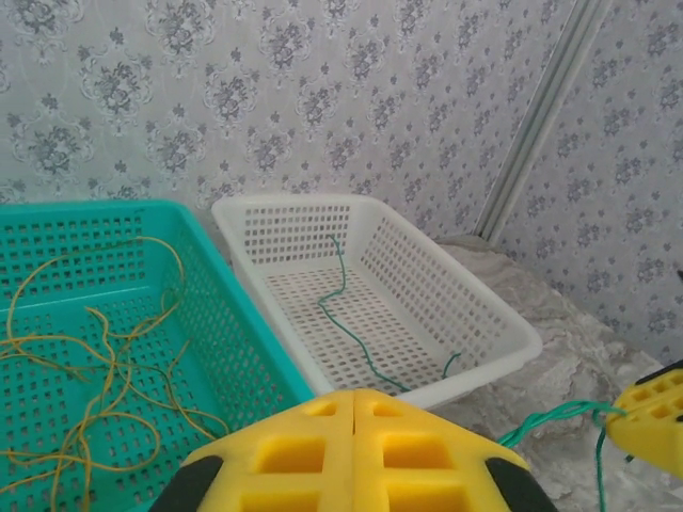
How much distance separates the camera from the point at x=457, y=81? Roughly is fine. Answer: approximately 0.66 meters
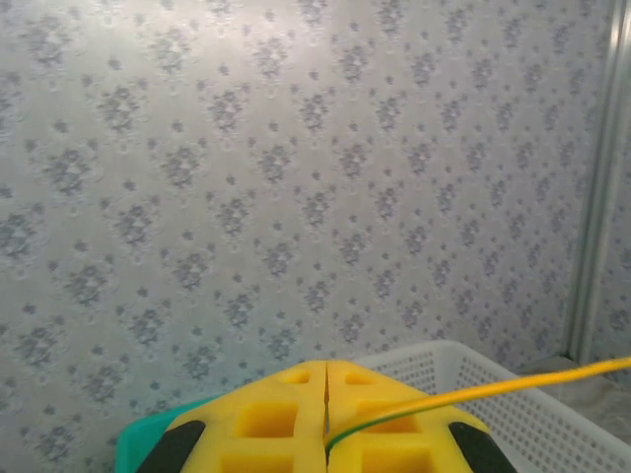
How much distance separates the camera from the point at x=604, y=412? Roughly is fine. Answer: approximately 0.64 meters
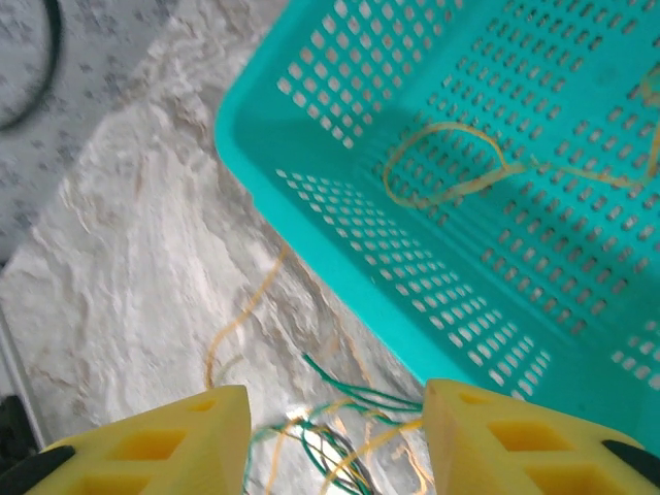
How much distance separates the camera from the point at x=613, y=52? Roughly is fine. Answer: approximately 0.23 meters
